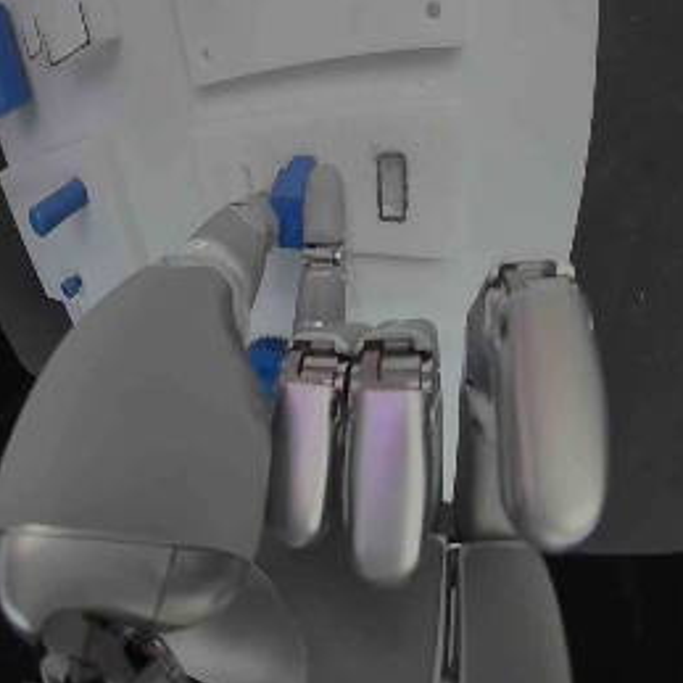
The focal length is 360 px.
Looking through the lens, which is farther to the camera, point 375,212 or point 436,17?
point 375,212

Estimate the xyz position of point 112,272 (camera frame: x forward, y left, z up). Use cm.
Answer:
(19.4, 14.3, 3.2)

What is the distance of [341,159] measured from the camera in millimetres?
132

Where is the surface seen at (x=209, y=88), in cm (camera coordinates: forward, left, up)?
(13.3, 5.4, 8.8)

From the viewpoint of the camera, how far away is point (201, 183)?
15.2 cm

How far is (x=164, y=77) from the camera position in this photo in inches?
5.26

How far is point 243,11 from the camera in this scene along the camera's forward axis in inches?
4.21

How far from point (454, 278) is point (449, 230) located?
0.023 meters

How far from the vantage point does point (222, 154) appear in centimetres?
14.2

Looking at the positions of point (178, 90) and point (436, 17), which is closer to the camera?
point (436, 17)

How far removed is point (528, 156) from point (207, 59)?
0.129 metres

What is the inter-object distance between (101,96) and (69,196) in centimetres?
5.0

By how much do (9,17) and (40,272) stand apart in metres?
0.163

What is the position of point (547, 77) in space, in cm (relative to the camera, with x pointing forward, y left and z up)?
(10.4, -7.6, 6.9)

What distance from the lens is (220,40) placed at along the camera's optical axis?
4.51 inches

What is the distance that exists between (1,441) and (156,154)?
112.3cm

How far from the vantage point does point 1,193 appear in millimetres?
210

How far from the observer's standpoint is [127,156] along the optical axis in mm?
161

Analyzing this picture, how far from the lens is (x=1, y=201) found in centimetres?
21.5

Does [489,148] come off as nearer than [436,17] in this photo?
No

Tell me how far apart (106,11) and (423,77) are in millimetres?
143
